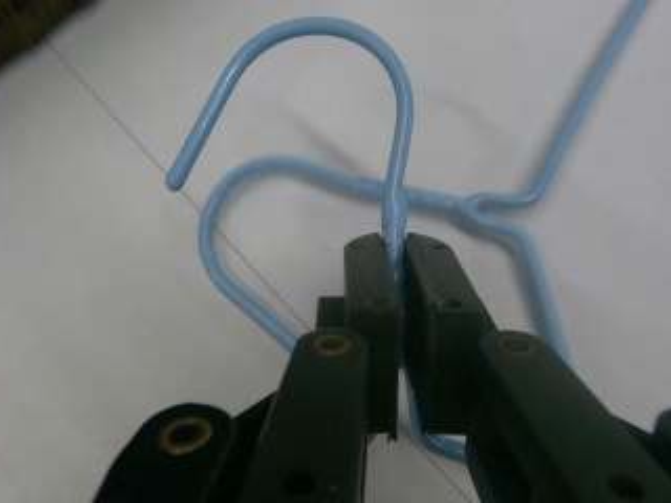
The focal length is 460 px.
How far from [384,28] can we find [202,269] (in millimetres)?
103

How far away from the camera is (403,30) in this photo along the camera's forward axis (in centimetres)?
15.7

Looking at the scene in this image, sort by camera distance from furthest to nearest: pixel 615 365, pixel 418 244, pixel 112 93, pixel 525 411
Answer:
pixel 112 93
pixel 615 365
pixel 418 244
pixel 525 411

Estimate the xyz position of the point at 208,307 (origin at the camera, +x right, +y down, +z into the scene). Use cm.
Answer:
(-3.8, 1.7, 13.9)

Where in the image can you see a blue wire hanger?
(401,116)

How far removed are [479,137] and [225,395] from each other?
0.362 feet

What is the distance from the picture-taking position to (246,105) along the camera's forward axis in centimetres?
15.6

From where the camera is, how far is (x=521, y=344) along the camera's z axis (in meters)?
0.070

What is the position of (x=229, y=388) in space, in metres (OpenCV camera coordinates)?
(-0.030, 0.039, 0.132)

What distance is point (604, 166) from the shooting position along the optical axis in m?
0.137

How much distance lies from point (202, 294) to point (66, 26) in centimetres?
11.8

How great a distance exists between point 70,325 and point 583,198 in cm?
16.2

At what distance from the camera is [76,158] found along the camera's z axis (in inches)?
6.17

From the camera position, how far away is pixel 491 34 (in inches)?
6.04

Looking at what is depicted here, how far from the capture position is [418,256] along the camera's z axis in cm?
9.4

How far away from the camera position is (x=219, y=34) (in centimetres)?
16.4

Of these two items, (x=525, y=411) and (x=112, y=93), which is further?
(x=112, y=93)

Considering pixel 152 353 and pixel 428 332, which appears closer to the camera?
pixel 428 332
